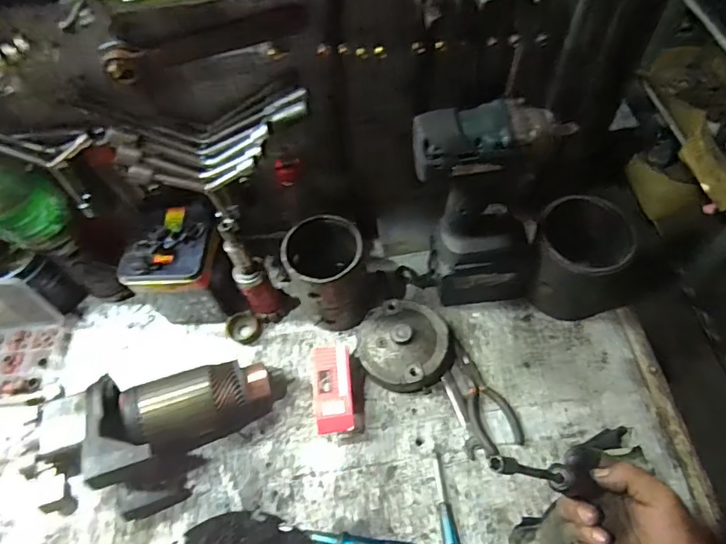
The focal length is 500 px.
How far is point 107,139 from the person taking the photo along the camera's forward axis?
0.49 metres

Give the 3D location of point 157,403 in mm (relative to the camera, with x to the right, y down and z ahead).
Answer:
(-215, 139, 546)

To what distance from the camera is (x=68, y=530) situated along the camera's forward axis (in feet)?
1.87

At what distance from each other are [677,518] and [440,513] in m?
0.23

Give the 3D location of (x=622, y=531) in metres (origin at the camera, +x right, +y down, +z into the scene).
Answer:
(0.229, 0.228, 0.423)

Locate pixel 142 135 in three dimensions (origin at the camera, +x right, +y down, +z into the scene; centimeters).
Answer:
(-21.6, -13.6, 50.6)

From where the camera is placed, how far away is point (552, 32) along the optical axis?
46.4 centimetres

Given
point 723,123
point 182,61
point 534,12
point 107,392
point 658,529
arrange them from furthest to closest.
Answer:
1. point 723,123
2. point 107,392
3. point 182,61
4. point 534,12
5. point 658,529

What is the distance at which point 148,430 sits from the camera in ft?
1.78

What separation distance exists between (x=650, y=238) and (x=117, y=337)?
1504 mm

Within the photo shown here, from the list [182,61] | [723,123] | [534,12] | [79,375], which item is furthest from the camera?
[723,123]

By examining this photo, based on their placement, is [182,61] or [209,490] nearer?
[182,61]

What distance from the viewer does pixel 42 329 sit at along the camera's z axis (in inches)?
27.41

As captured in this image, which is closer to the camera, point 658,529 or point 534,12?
point 658,529

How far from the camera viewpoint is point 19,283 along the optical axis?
633 millimetres

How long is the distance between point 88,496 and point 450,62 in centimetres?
61.5

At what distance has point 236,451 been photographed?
595 millimetres

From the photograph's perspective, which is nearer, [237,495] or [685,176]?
[237,495]

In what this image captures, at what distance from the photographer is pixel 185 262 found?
0.58 m

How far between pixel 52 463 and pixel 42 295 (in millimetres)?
233

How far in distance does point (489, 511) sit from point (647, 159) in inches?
55.11

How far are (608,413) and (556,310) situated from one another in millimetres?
137

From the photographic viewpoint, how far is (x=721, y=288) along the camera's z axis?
143.0 cm
